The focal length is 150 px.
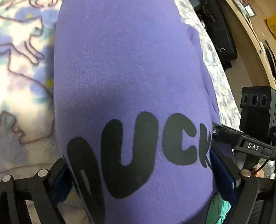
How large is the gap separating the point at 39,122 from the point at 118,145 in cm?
10.1

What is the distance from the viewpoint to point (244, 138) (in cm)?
13.0

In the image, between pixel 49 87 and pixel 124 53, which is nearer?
pixel 124 53

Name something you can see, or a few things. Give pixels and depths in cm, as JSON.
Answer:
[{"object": "long black case", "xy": [215, 35], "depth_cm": 81.2}]

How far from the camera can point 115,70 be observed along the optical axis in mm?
77

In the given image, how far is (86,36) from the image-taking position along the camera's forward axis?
0.275ft

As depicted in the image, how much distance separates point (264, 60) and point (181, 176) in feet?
3.177

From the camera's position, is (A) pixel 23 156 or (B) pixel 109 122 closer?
(B) pixel 109 122

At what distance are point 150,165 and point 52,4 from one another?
9.68 inches

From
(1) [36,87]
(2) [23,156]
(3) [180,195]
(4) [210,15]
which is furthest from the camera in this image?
(4) [210,15]

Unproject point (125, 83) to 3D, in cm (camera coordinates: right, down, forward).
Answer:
(-0.7, -1.5, 7.6)

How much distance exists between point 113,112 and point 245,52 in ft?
3.873

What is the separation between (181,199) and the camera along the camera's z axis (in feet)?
0.208

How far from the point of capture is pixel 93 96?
0.253ft

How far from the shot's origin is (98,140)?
7.4cm

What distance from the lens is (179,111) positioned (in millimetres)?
76

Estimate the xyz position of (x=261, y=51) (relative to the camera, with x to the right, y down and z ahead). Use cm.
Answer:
(74.4, -34.7, 59.9)

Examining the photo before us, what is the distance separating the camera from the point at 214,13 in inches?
29.60
